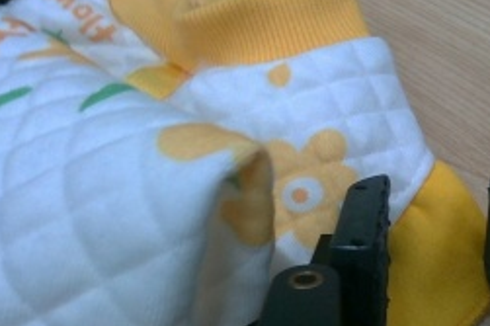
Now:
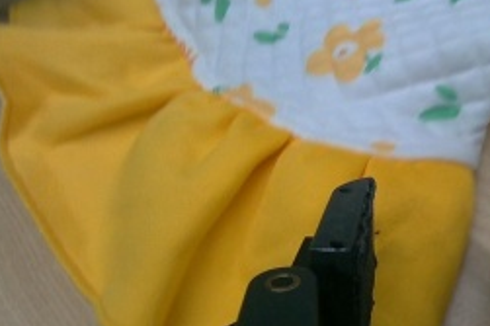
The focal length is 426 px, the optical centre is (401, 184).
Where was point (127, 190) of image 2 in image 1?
out of view
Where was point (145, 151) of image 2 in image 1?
out of view
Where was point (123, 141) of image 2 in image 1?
out of view
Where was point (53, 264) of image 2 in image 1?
out of view
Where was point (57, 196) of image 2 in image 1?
out of view
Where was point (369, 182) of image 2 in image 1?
on the gripper
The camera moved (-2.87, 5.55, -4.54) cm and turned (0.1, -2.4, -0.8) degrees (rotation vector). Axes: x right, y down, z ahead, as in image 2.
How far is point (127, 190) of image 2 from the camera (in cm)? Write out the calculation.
In image 1: out of view, so can't triangulate
Depth by eye ≈ 12.3 cm
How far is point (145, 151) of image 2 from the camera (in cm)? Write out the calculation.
In image 1: out of view, so can't triangulate
Depth by eye ≈ 12.9 cm
